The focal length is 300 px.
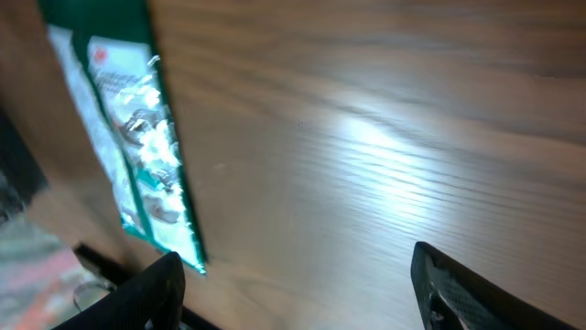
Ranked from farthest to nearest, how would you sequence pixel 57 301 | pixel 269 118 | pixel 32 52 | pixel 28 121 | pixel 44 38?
pixel 57 301
pixel 28 121
pixel 32 52
pixel 44 38
pixel 269 118

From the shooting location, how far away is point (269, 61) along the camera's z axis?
0.17 m

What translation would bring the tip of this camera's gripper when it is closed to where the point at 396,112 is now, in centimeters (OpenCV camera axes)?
(5.4, -6.1, 5.5)

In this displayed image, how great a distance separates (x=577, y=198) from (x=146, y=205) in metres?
0.34

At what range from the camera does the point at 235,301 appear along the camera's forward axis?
368mm

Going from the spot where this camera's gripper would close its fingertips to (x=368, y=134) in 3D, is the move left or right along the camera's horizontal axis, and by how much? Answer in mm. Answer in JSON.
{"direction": "right", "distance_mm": 43}

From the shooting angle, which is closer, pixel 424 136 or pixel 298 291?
pixel 424 136

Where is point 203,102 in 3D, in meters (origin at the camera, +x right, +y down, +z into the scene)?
(-0.063, -0.045, 0.216)

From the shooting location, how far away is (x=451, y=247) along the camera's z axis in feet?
0.57

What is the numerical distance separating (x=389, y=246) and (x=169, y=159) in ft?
0.63

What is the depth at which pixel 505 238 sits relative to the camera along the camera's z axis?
155mm

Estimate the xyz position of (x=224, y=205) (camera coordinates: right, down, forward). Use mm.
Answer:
(-60, 38, 271)

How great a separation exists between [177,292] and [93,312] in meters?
0.03

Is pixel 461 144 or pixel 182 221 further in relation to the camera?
pixel 182 221

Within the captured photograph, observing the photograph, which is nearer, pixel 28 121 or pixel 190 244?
pixel 190 244

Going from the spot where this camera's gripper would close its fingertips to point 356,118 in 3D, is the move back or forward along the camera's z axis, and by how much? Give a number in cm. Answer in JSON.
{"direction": "forward", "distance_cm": 6.8}

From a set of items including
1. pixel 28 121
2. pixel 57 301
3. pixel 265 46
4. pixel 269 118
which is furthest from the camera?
pixel 57 301

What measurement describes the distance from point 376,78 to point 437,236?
3.97 inches

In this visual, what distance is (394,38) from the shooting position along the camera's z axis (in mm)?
133

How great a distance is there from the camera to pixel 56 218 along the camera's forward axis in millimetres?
618

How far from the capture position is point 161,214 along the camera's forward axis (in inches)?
12.16

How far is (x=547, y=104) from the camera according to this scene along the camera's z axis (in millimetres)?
118

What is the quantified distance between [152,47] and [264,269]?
217 mm

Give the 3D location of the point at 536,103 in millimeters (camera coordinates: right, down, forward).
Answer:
(100, -25, 120)

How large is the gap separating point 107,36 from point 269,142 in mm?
148

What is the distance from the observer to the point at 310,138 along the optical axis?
185 mm

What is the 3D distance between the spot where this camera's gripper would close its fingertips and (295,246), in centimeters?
15.8
